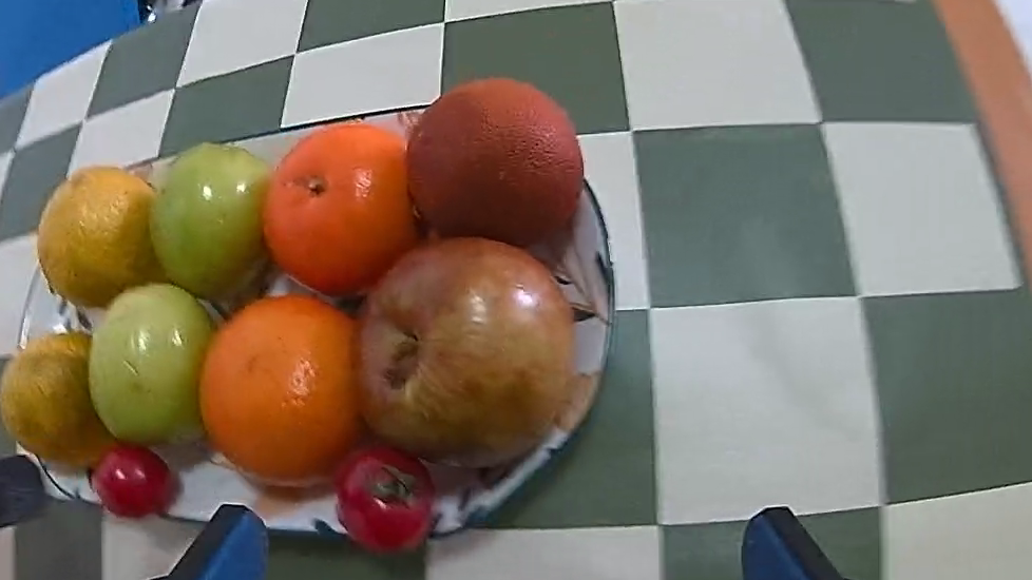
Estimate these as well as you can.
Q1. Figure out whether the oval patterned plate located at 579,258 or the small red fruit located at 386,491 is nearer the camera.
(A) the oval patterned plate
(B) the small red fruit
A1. B

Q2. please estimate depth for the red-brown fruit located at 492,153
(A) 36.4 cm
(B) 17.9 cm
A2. B

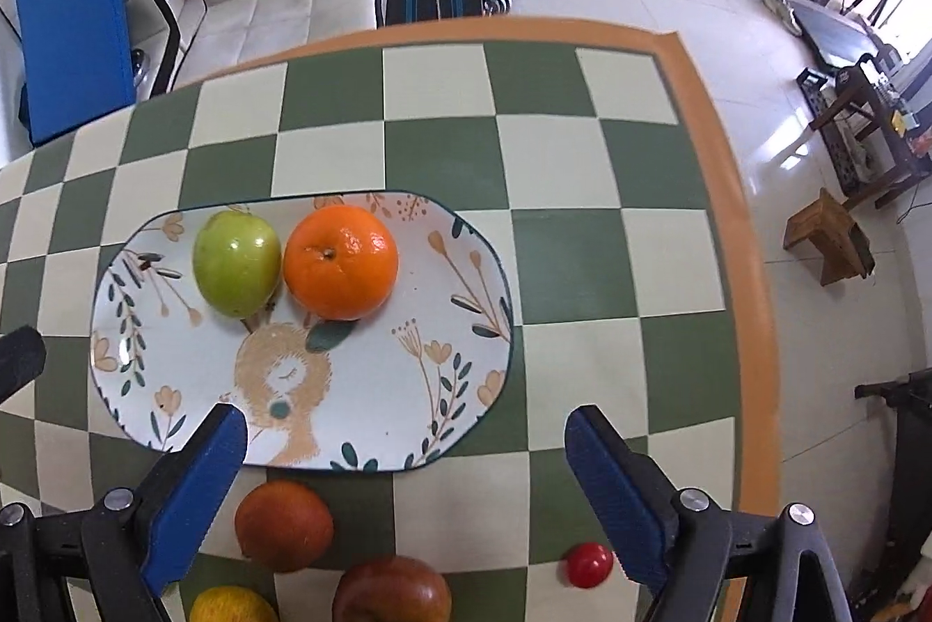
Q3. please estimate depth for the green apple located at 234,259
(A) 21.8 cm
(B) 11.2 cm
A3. A

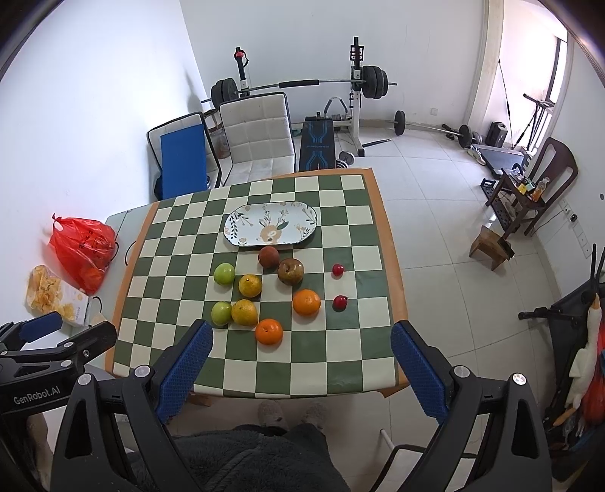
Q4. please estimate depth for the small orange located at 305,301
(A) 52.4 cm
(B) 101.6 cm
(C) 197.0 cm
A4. A

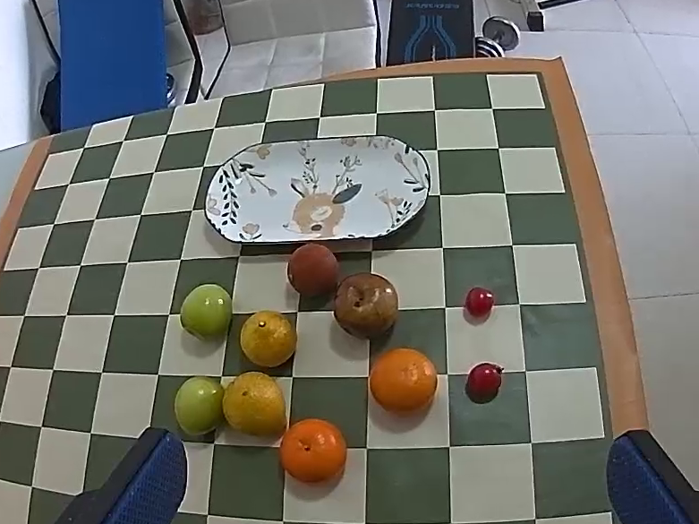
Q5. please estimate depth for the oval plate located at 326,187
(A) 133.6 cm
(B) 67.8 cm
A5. B

